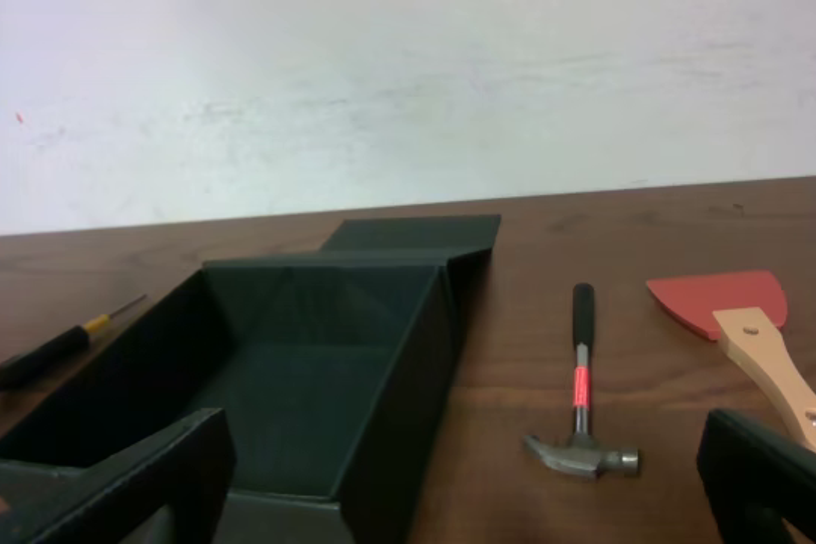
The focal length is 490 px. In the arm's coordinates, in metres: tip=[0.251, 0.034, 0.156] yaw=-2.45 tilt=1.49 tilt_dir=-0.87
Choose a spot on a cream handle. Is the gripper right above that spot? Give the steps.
Cream handle: at (750, 340)
Going straight down, the gripper lands: below the image
Offset right in the image ≈ 0.166 m
Offset up in the image ≈ 0.193 m
Image right, in the arm's axes = (cos(yaw), sin(yaw)) = (cos(-2.45), sin(-2.45)) = (-0.770, -0.638)
Image up, in the arm's axes = (-sin(yaw), cos(yaw)) = (0.638, -0.770)
Move = offset right × image right + offset up × image up = 0.166 × (-0.770, -0.638) + 0.193 × (0.638, -0.770) = (-0.005, -0.255) m
New position = tip + move = (0.251, 0.034) + (-0.005, -0.255) = (0.246, -0.221) m
Length of the move = √((-0.005)² + (-0.255)²) = 0.255 m
Lined up (within 0.02 m)? 0.255 ≥ 0.02, so no
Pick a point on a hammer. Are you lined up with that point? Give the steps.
Hammer: at (579, 458)
Going straight down, the gripper lands: below the image
Offset right in the image ≈ 0.040 m
Offset up in the image ≈ 0.119 m
Image right, in the arm's axes = (cos(yaw), sin(yaw)) = (cos(-2.45), sin(-2.45)) = (-0.770, -0.638)
Image up, in the arm's axes = (-sin(yaw), cos(yaw)) = (0.638, -0.770)
Move = offset right × image right + offset up × image up = 0.040 × (-0.770, -0.638) + 0.119 × (0.638, -0.770) = (0.045, -0.117) m
New position = tip + move = (0.251, 0.034) + (0.045, -0.117) = (0.296, -0.083) m
Length of the move = √(0.045² + (-0.117)²) = 0.125 m
Lined up (within 0.02 m)? 0.125 ≥ 0.02, so no
